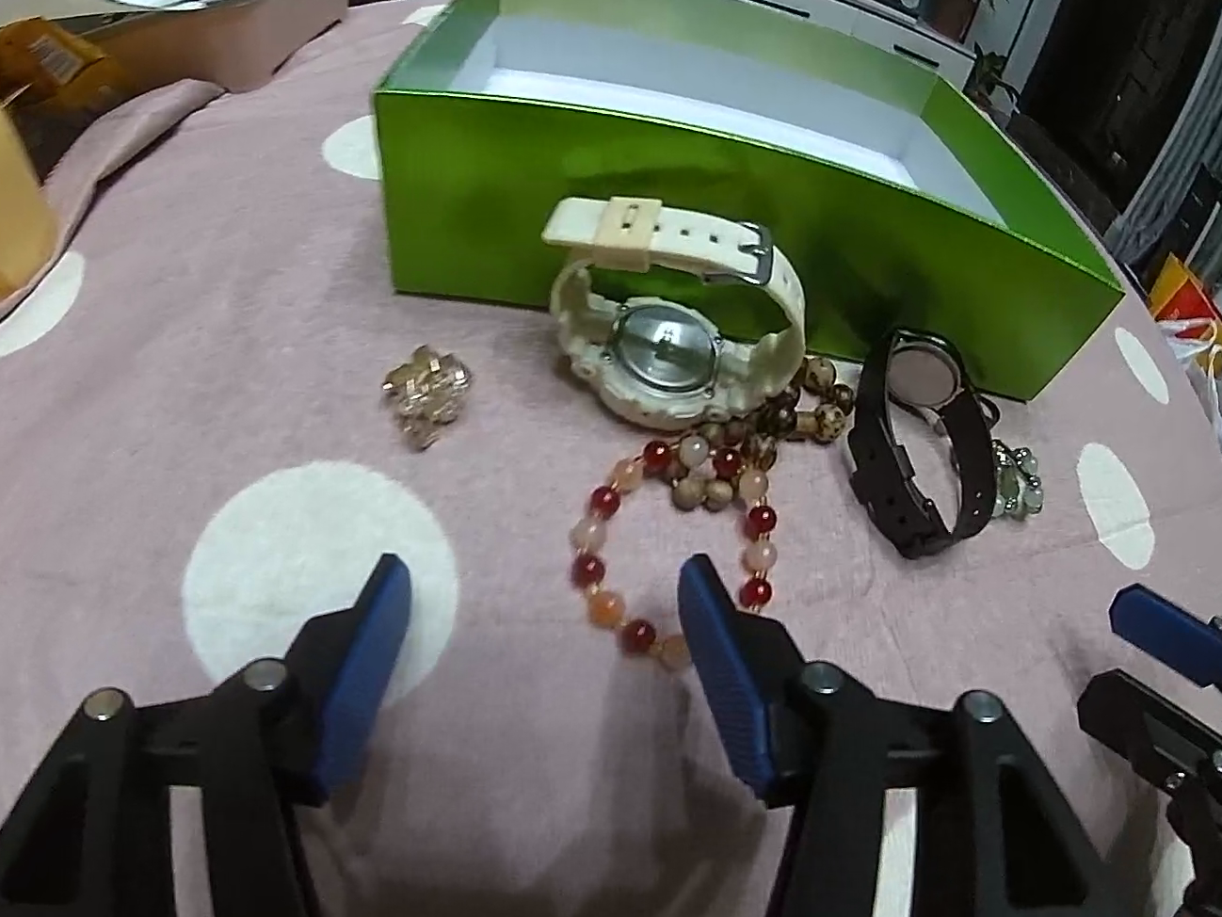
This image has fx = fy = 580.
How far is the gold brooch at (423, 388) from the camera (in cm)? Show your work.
Actual span ≈ 2.1 cm
Endpoints: (402, 363), (452, 422)
Span in the image = √((452 − 402)² + (422 − 363)²) = 77 px
Distance = focal length × actual span / span in the image = 580 × 2.1 / 77 = 15.8 cm
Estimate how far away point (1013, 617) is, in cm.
13.7
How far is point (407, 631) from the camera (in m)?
0.117
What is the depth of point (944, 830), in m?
0.048
